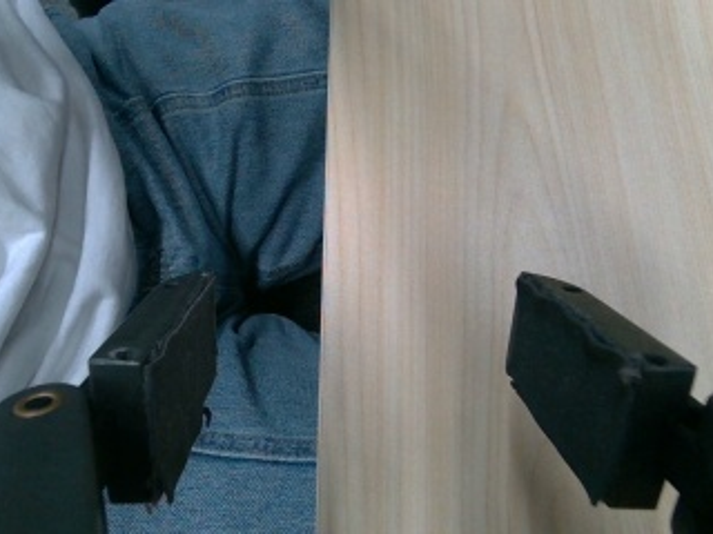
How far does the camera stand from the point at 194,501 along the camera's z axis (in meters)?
0.213

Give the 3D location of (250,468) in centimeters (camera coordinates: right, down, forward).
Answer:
(-4.8, 9.2, 21.7)

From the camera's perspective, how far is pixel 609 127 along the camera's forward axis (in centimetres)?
18.7

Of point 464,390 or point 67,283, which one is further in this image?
point 67,283

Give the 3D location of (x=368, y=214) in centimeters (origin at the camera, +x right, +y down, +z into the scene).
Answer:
(0.4, -1.8, 16.9)

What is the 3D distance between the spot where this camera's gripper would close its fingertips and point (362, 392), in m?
0.049

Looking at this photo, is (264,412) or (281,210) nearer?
(264,412)

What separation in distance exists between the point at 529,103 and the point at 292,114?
0.503ft

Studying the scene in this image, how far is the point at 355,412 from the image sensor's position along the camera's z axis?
0.148 metres

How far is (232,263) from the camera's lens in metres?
0.295

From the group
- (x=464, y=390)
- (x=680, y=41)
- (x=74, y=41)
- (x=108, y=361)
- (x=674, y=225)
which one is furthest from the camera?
(x=74, y=41)

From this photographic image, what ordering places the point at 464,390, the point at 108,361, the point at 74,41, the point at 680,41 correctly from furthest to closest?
1. the point at 74,41
2. the point at 680,41
3. the point at 464,390
4. the point at 108,361

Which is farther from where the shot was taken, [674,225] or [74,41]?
[74,41]

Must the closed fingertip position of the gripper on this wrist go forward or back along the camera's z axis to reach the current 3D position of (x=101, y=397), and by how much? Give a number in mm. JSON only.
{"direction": "back", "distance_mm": 48}

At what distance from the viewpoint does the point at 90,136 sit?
0.668 ft

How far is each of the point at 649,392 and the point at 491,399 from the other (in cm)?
8.4

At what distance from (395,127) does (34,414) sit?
0.152 metres

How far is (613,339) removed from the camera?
7.7cm

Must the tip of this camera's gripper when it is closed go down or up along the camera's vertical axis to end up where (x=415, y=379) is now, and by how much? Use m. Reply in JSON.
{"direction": "down", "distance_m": 0.028}

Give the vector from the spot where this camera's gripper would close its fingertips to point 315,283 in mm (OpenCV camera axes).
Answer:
(-28, 5, 213)

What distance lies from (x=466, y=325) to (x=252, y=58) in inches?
8.64

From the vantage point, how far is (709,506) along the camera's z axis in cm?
6.7

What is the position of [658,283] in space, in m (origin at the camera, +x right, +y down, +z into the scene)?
(0.099, 0.005, 0.167)

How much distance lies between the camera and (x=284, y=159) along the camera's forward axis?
301 millimetres

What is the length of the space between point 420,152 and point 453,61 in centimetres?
4.4

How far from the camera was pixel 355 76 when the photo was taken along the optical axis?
187mm

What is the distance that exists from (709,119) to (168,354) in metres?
0.210
